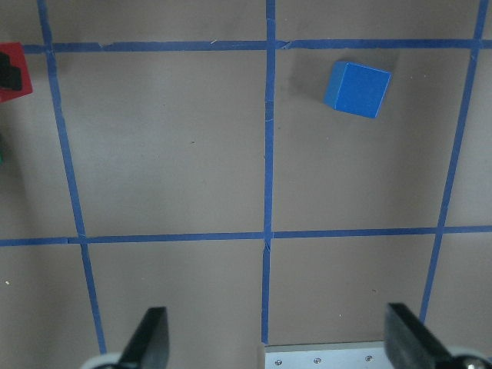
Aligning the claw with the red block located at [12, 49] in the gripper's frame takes 23.8 cm left and 16.6 cm up.
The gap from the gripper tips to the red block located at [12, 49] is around 35.3 cm.
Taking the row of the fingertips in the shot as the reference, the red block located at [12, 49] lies above it.
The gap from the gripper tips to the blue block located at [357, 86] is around 28.4 cm.
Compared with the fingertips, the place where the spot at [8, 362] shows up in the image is lower.
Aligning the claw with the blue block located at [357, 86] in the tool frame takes 10.2 cm right and 13.5 cm up.
